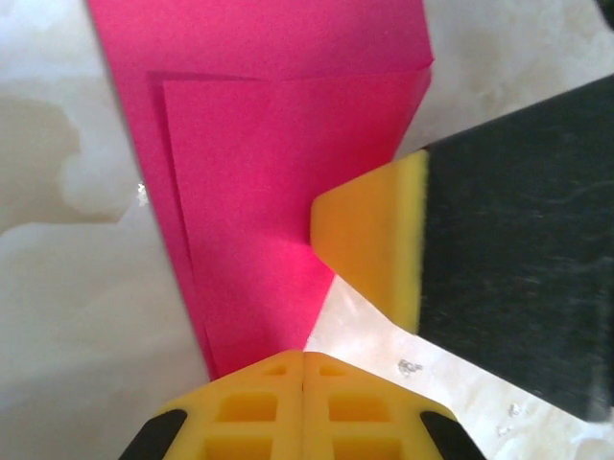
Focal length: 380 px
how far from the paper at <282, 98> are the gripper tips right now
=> ~6.9 centimeters
